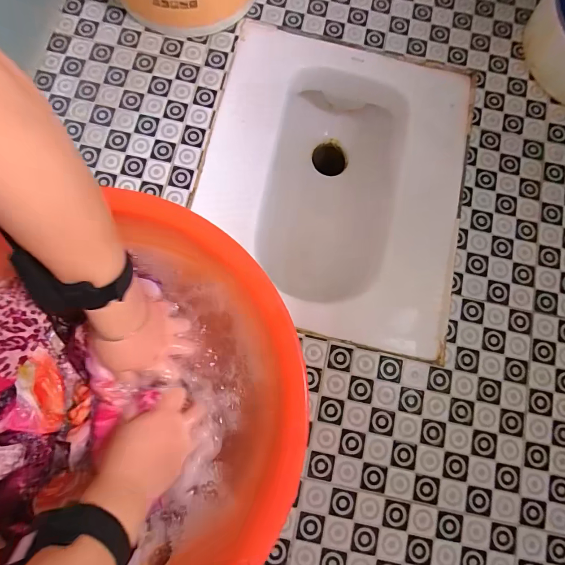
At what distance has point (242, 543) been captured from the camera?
33.2 centimetres

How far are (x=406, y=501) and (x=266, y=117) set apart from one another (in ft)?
2.04

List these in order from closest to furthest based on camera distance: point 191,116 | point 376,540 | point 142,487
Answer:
point 142,487 < point 376,540 < point 191,116

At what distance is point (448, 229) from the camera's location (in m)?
0.54

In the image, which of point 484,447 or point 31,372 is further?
point 484,447

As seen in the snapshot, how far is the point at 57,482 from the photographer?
1.239 ft

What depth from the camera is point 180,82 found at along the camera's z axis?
22.22 inches

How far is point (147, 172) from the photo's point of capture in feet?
1.72

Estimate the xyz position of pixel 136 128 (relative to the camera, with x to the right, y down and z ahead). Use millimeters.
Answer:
(-231, -244, 542)

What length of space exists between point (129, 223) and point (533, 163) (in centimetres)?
63.1

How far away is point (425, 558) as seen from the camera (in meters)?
0.44

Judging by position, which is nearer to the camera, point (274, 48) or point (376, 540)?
point (376, 540)

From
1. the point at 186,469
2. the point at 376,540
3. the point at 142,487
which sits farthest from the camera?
the point at 376,540

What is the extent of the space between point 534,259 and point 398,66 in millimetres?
395

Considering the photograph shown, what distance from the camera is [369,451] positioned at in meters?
0.47

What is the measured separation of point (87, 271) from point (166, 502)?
0.957 ft

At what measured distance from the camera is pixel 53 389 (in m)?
0.39

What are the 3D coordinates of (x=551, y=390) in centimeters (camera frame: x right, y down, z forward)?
(38.7, 15.6, 49.1)

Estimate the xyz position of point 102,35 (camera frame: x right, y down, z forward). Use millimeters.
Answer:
(-310, -426, 587)

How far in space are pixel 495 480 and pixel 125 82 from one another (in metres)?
0.82

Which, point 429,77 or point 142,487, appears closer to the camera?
point 142,487

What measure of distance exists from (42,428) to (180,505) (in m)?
0.18

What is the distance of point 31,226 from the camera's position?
22.7 cm
